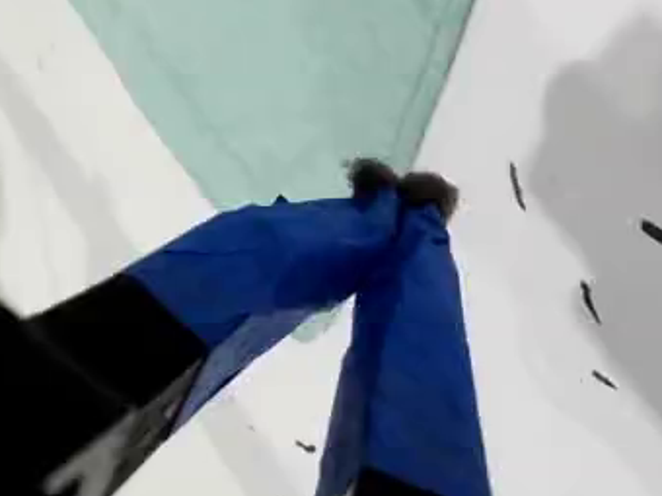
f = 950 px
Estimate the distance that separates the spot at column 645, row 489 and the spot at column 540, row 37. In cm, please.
Roughly 10.2 cm.
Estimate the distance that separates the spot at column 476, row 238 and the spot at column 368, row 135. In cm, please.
Roughly 4.8 cm.
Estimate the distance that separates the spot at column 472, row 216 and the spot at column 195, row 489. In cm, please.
Roughly 22.1 cm.
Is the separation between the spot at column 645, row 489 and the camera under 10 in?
yes
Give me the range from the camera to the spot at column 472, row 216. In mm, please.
Roughly 235 mm.
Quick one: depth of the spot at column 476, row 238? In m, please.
Close to 0.235 m.
